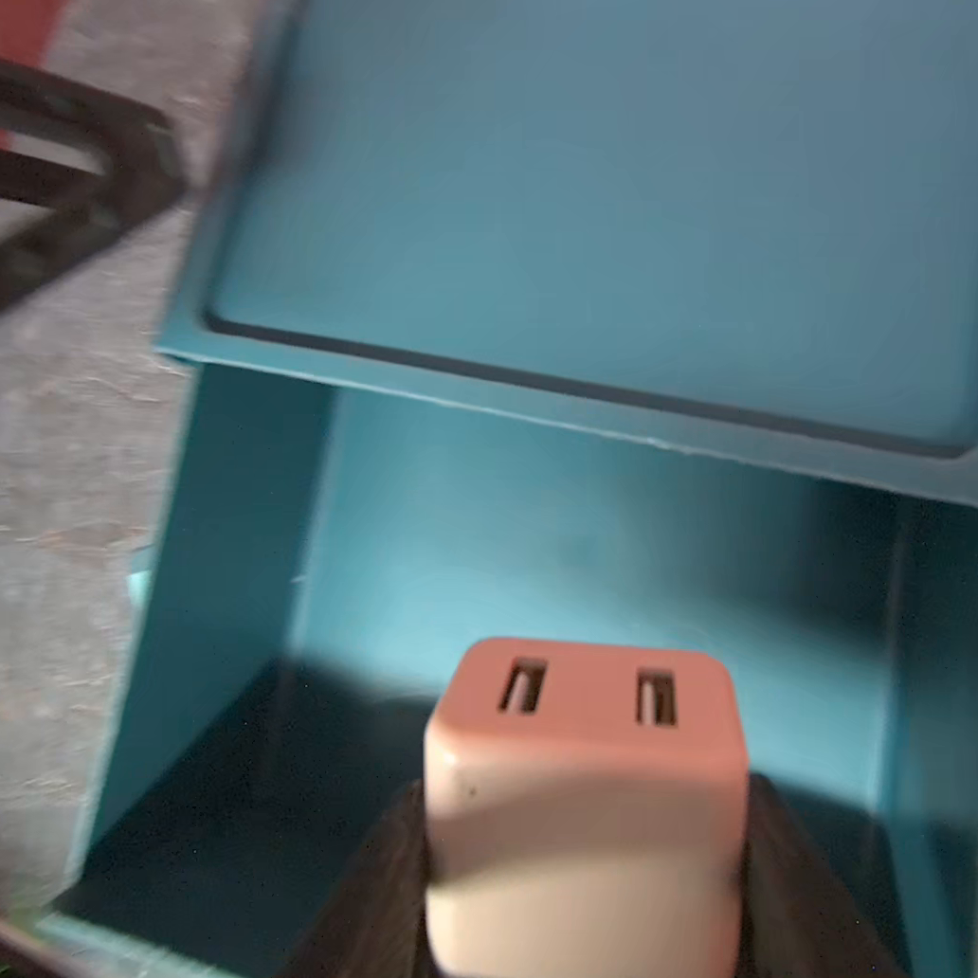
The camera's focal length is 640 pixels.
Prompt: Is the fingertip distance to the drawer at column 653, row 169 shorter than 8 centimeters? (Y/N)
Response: N

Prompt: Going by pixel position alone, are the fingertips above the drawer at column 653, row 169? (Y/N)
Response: N

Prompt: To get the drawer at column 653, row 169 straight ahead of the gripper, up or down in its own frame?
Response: up

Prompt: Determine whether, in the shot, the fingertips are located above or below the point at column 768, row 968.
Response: above

